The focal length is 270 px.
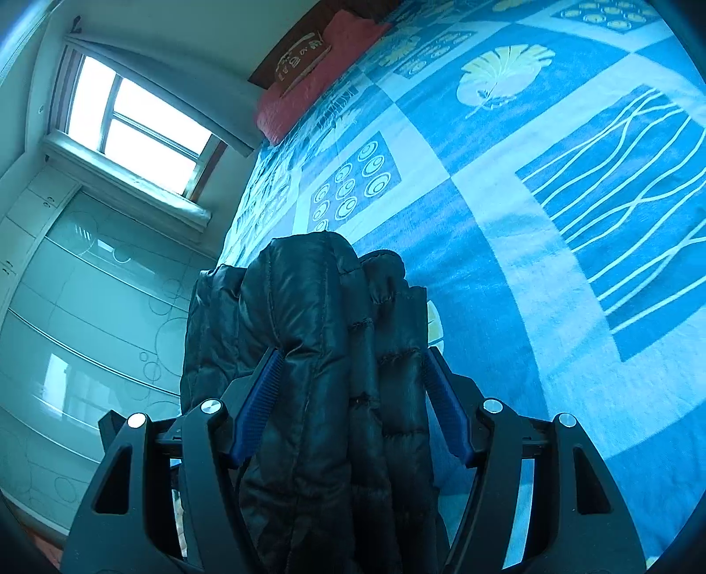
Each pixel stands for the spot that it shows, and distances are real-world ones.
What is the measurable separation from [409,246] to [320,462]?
0.562 feet

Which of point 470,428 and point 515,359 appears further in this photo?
point 515,359

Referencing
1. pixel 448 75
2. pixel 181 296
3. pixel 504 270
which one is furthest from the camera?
pixel 181 296

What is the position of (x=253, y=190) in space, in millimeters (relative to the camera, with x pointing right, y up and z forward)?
(-418, 390, 1028)

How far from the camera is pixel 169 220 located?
6.502 ft

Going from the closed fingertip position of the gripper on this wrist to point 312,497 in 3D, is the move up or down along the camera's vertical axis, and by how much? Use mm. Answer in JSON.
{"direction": "down", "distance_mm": 43}

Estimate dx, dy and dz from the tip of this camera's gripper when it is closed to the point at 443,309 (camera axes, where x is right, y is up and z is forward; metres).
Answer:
(0.056, 0.020, 0.038)

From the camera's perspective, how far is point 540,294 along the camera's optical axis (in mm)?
119

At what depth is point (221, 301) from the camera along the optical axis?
157 mm

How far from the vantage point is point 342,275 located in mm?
134

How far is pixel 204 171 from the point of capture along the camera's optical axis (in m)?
1.781

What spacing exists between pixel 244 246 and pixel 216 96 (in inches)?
52.09

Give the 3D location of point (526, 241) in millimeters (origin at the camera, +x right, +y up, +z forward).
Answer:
(102, 25, 136)

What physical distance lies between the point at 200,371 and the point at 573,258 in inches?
9.02

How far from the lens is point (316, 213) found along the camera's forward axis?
0.379 metres

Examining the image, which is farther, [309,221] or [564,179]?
[309,221]

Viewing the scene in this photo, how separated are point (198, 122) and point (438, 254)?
1.876 m

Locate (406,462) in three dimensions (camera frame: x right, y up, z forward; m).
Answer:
(0.022, -0.075, 0.094)

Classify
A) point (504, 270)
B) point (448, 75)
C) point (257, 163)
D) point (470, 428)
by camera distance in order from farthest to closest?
point (257, 163) → point (448, 75) → point (504, 270) → point (470, 428)

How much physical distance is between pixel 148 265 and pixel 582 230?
2683 millimetres

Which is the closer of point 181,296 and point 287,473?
point 287,473

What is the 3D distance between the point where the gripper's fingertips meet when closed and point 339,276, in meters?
0.041

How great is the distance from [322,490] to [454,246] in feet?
0.538

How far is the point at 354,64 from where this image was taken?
0.831 meters

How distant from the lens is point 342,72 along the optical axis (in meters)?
0.881

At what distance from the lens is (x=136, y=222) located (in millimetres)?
1937

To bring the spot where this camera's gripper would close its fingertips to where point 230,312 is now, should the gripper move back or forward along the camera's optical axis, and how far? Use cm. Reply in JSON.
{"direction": "forward", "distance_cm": 2.5}
